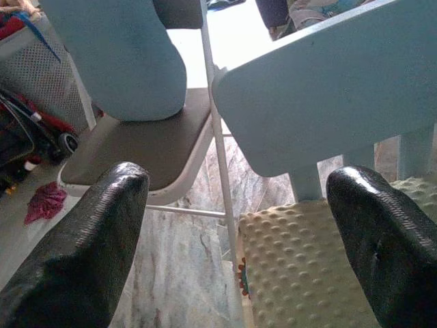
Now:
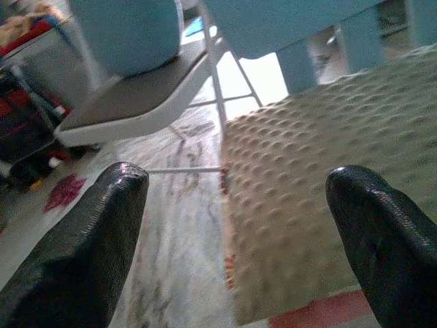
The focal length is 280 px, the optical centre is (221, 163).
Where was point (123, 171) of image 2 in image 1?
on the gripper
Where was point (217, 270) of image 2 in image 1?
[212, 302]
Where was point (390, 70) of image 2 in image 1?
hidden
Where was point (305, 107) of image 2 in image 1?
[317, 230]
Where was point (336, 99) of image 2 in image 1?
hidden
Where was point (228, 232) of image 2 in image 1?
out of view
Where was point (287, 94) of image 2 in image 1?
[298, 201]
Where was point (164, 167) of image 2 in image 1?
hidden
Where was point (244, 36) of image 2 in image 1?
[268, 163]
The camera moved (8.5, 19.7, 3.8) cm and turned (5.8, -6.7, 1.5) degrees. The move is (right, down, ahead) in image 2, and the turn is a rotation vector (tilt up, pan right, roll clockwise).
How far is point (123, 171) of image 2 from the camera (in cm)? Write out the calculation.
In image 1: it moves with the camera, so can't triangulate
Depth ≈ 8.8 cm
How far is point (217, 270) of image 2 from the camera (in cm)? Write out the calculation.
In image 1: (212, 302)
Lens distortion: small
Without the rotation = (212, 302) rotated by (-5.8, 6.7, -1.5) degrees = (250, 340)
Disparity in y = 340 − 270 = 70 px
Pixels from centre = 340 − 163 = 177 px
Depth = (focal length × move down − pixels from centre × move ahead) ÷ disparity = (280 × 19.7 − 177 × 3.8) ÷ 70 = (5516 − 672.6) ÷ 70 = 4843.4 ÷ 70 = 69.2 cm
